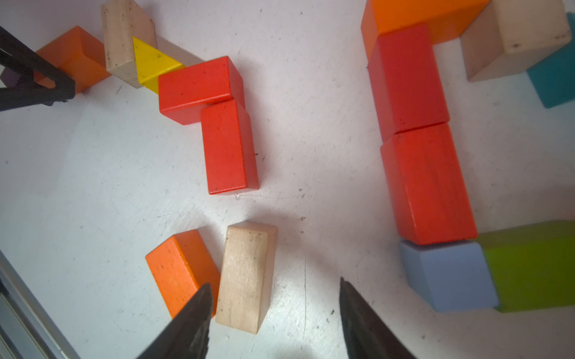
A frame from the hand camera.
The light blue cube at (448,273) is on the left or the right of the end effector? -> right
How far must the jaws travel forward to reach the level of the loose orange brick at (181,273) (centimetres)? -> 3.6 cm
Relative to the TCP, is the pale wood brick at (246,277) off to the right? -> no
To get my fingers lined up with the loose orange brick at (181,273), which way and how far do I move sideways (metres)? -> left: 0.070 m
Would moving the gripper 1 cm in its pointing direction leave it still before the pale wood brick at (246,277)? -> yes
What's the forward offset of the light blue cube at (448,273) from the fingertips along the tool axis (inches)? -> 0.5 in
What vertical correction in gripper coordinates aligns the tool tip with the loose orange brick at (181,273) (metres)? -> down: 0.031 m
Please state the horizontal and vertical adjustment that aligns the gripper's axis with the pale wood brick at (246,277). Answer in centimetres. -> left: 2.2 cm, then down: 2.4 cm
